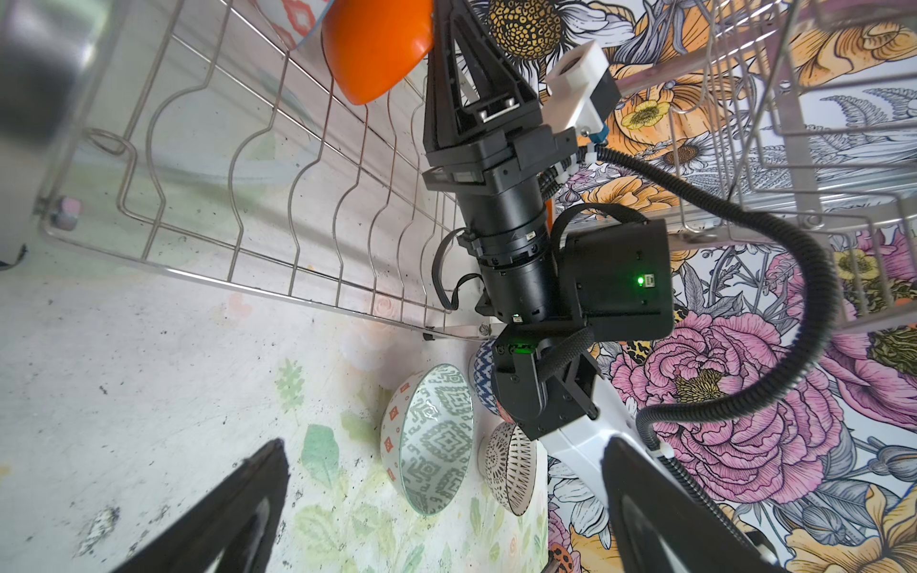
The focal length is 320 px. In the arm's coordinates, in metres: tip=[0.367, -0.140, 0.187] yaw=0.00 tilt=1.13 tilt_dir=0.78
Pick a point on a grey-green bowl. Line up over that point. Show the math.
Grey-green bowl: at (431, 436)
Spot straight below the gripper: (192, 409)
Error right in the picture ≈ 0.217 m
Error up in the picture ≈ -0.053 m
Picture right, in the arm's axes = (cos(yaw), sin(yaw)) = (cos(0.00), sin(0.00)) = (1.000, 0.000)
Picture up, in the arm's axes = (-sin(yaw), cos(yaw)) = (0.000, 1.000)
Move = error right × picture right + error up × picture up = 0.217 × (1.000, 0.000) + (-0.053) × (0.000, 1.000) = (0.217, -0.053) m
Target = tip + move = (0.367, -0.140) + (0.217, -0.053) = (0.584, -0.193) m
Distance to move = √(0.217² + (-0.053)²) = 0.223 m
Lined up before the move (within 0.02 m)? 0.223 ≥ 0.02, so no
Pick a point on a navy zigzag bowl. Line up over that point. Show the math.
Navy zigzag bowl: at (483, 381)
Spot straight below the gripper: (192, 409)
Error right in the picture ≈ 0.303 m
Error up in the picture ≈ -0.005 m (measured parallel to the ground, though from here the point appears above the landing spot)
Picture right, in the arm's axes = (cos(yaw), sin(yaw)) = (cos(0.00), sin(0.00)) = (1.000, 0.000)
Picture up, in the arm's axes = (-sin(yaw), cos(yaw)) = (0.000, 1.000)
Move = error right × picture right + error up × picture up = 0.303 × (1.000, 0.000) + (-0.005) × (0.000, 1.000) = (0.303, -0.005) m
Target = tip + move = (0.367, -0.140) + (0.303, -0.005) = (0.670, -0.145) m
Distance to move = √(0.303² + (-0.005)²) = 0.303 m
Lined up before the move (within 0.02 m)? 0.303 ≥ 0.02, so no
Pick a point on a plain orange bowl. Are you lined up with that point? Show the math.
Plain orange bowl: at (375, 49)
Spot straight below the gripper: (192, 409)
Error right in the picture ≈ 0.025 m
Error up in the picture ≈ 0.194 m
Picture right, in the arm's axes = (cos(yaw), sin(yaw)) = (cos(0.00), sin(0.00)) = (1.000, 0.000)
Picture up, in the arm's axes = (-sin(yaw), cos(yaw)) = (0.000, 1.000)
Move = error right × picture right + error up × picture up = 0.025 × (1.000, 0.000) + 0.194 × (0.000, 1.000) = (0.025, 0.194) m
Target = tip + move = (0.367, -0.140) + (0.025, 0.194) = (0.392, 0.054) m
Distance to move = √(0.025² + 0.194²) = 0.196 m
Lined up (within 0.02 m)? 0.196 ≥ 0.02, so no
